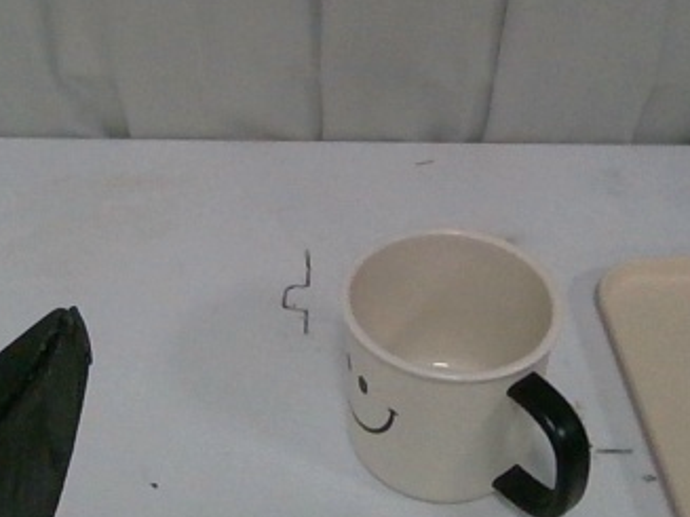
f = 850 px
the mug @ (452, 315) L/R = right
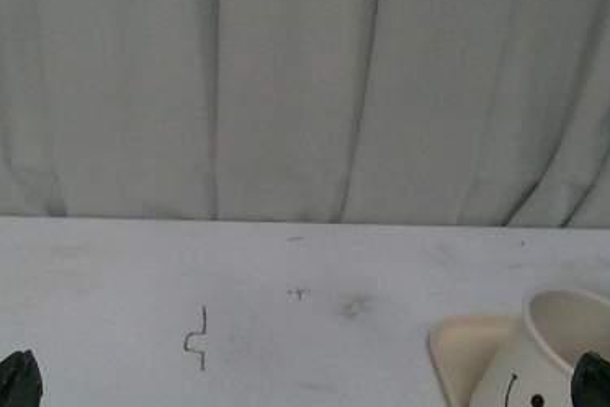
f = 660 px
the mug @ (522, 394) L/R = right
